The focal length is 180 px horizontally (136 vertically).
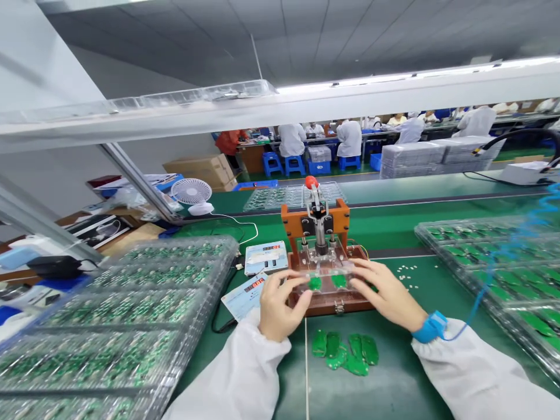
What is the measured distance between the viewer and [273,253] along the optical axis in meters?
0.540

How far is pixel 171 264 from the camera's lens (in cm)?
55.1

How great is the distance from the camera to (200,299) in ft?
1.387

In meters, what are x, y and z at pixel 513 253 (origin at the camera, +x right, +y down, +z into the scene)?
(0.584, 0.148, 0.383)

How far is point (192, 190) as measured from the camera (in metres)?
0.884

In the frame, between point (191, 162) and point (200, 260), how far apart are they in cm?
191.9

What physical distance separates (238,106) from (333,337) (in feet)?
1.840

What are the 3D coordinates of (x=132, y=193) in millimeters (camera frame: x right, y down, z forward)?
(-653, -99, 917)

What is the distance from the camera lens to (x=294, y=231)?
347mm

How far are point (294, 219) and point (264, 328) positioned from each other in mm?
239

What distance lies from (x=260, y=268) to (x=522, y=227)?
2.628 ft

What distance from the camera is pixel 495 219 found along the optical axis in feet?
1.668

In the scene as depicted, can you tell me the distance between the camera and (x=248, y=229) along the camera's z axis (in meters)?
0.761

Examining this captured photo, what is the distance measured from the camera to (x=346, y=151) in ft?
10.780

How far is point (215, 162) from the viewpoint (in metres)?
2.146

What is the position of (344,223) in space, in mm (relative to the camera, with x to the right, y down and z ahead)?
(123, 35, 332)
